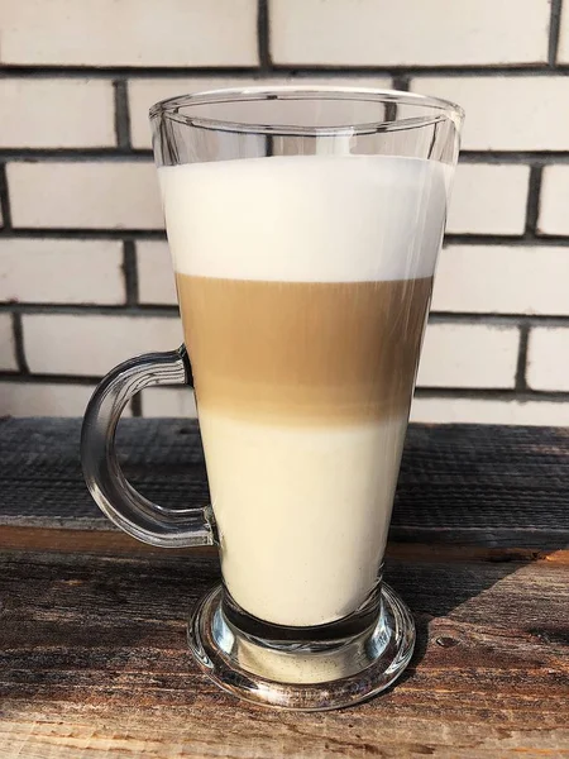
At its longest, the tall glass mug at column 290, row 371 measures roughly sixteen centimetres.
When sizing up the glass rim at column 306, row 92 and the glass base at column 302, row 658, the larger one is the glass rim.
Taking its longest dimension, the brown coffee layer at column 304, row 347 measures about six centimetres.
